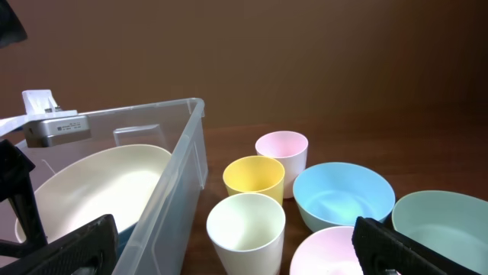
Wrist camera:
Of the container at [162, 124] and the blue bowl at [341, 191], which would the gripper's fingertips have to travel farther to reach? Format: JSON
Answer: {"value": "container"}
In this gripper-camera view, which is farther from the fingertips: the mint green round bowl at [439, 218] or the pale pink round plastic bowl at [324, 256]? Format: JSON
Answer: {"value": "mint green round bowl"}
